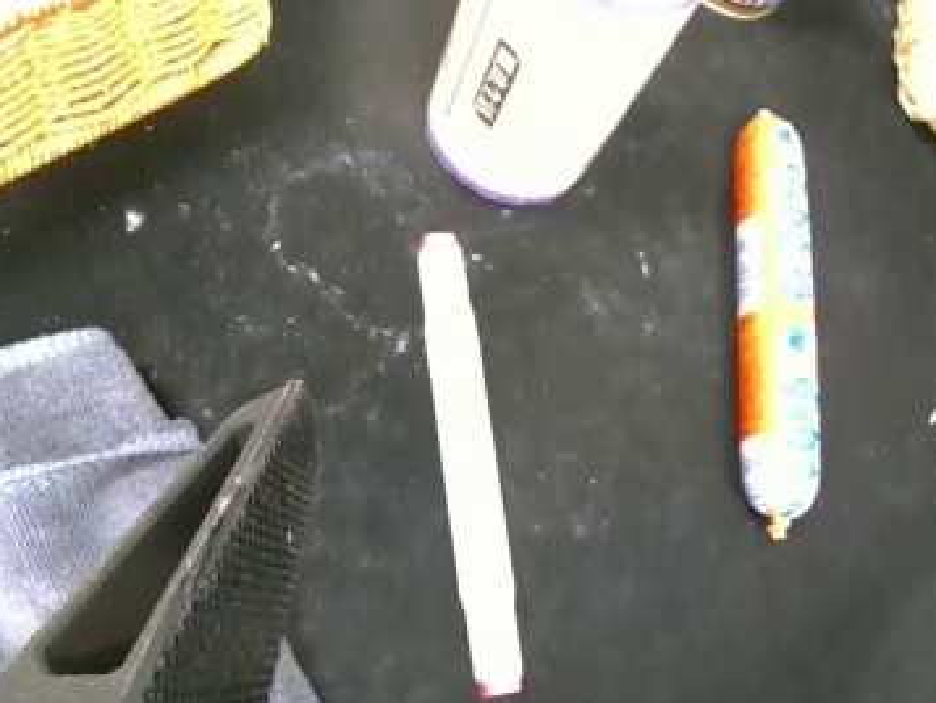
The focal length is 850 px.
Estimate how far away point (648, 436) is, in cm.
30.8
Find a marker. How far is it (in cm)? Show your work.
Position in the image: (468, 462)
Edges: (439, 235), (501, 695)
Apparent size = sqrt((501 - 439)**2 + (695 - 235)**2) = 464 px
Real size ~ 15.5 cm
Distance from the camera = focal length * real size / apparent size = 850 * 15.5 / 464 = 28.4 cm
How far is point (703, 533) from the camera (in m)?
0.30
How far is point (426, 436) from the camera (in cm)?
27.9
